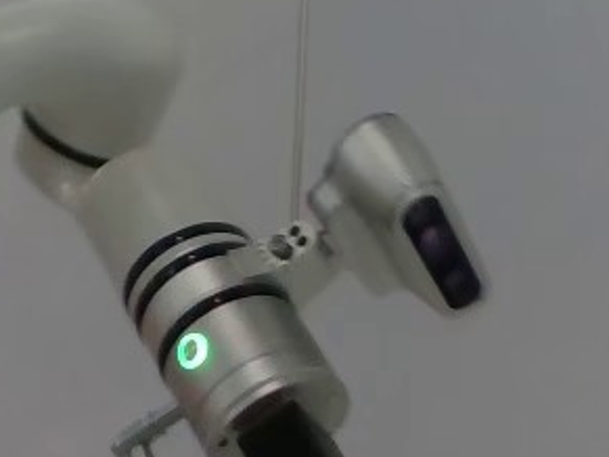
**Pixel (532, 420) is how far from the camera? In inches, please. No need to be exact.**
30

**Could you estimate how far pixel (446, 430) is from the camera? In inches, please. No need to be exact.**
30

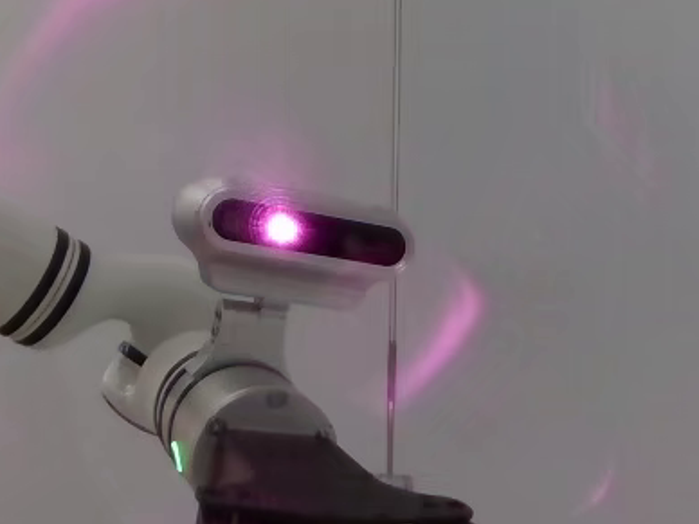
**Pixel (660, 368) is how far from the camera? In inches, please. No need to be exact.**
29

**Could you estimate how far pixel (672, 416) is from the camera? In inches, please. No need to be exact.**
30

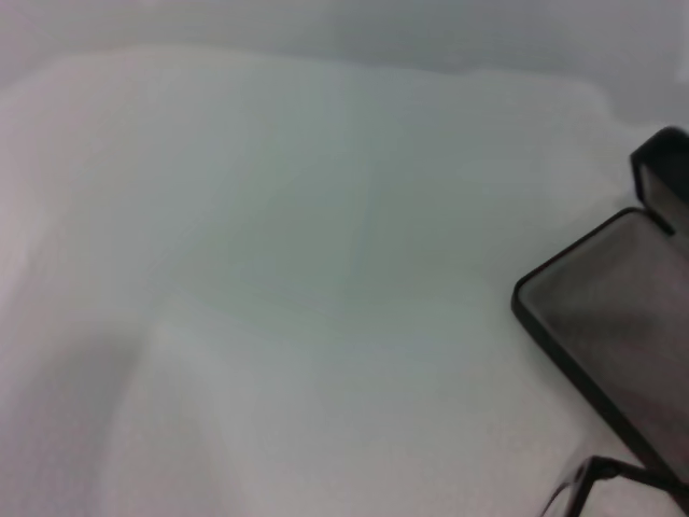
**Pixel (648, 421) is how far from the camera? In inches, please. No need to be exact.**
9

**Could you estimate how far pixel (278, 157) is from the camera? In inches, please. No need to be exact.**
12

